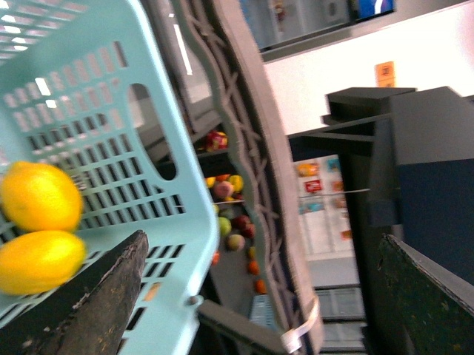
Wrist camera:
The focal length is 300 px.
the teal basket located at [111, 119] lateral displacement:
14.3 centimeters to the left
axial distance tip to the teal basket located at [111, 119]:
22.7 centimeters
